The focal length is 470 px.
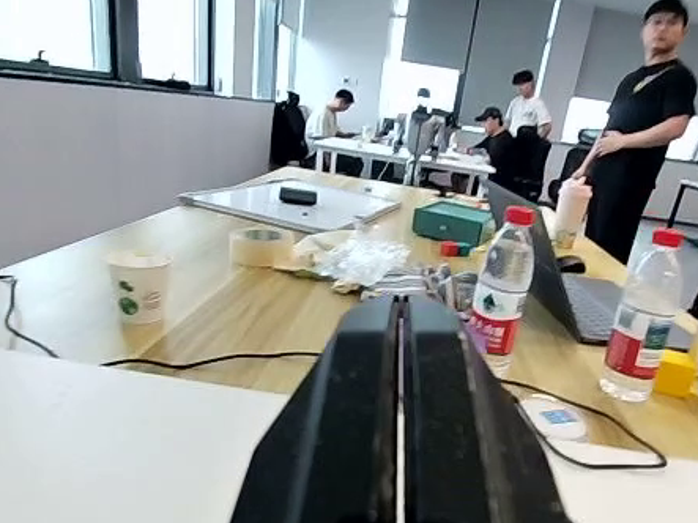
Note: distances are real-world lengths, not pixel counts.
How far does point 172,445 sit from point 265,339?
23.0 centimetres

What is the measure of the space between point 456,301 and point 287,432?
69.9 cm

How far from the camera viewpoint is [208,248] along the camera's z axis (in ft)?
3.194

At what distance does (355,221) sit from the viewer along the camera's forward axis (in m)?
1.299

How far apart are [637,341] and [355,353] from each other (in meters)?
0.607

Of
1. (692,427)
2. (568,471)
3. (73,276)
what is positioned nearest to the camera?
(568,471)

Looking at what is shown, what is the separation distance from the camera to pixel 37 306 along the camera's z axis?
65.5 cm

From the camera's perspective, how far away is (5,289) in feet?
2.276

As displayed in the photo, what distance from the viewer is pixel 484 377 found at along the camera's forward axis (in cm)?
7.1

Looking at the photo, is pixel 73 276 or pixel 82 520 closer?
pixel 82 520

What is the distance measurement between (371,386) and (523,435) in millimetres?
22

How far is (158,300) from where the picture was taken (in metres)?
0.654

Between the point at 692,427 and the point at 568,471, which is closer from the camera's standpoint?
the point at 568,471

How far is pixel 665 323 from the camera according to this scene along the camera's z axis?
55.3 centimetres

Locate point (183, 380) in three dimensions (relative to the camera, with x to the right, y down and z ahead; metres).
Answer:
(-0.169, 0.123, 0.510)

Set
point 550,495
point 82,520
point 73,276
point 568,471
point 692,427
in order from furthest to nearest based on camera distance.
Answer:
1. point 73,276
2. point 692,427
3. point 568,471
4. point 82,520
5. point 550,495

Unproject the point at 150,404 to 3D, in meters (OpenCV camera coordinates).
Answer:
(-0.186, 0.135, 0.471)

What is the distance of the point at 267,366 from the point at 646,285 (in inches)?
18.56

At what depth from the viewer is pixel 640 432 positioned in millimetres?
530

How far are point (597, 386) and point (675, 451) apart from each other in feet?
0.413

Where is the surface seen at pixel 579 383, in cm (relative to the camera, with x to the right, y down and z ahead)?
(31.2, 16.6, 62.3)

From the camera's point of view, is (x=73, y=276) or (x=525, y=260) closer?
(x=525, y=260)

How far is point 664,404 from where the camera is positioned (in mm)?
593
